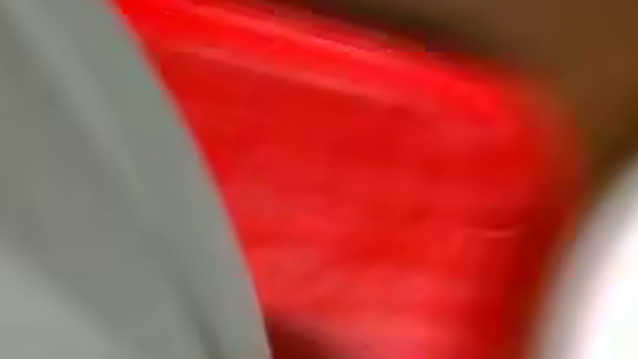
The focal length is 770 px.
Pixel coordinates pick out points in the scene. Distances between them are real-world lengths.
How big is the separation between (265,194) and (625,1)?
0.158 m

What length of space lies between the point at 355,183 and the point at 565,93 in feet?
0.302

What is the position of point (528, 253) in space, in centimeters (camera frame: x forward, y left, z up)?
(30.4, -8.1, -2.9)

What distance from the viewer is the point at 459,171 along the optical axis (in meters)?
0.281

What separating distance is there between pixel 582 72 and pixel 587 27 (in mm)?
17

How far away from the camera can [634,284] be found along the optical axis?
0.329 m

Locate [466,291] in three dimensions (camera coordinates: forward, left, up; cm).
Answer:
(29.5, -5.5, -4.2)

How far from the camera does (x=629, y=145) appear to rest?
12.36 inches

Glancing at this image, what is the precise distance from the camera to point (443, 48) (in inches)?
10.54

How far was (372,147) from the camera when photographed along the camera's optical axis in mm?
264

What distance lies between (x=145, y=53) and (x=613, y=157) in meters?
0.191

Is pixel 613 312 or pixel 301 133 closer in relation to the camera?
pixel 301 133

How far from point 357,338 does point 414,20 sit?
114 mm

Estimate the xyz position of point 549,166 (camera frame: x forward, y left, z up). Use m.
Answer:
(0.299, -0.087, 0.005)

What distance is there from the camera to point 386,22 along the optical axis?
25.6 centimetres

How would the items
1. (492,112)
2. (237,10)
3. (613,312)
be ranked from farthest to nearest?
(613,312) > (492,112) > (237,10)

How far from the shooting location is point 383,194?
0.270 m

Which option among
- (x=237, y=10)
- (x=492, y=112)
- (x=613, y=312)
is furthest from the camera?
(x=613, y=312)

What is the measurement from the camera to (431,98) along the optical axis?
26.9 centimetres

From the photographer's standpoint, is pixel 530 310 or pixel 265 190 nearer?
pixel 265 190

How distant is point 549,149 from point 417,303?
77 millimetres

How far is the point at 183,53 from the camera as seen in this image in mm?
229

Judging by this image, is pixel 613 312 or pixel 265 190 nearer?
pixel 265 190
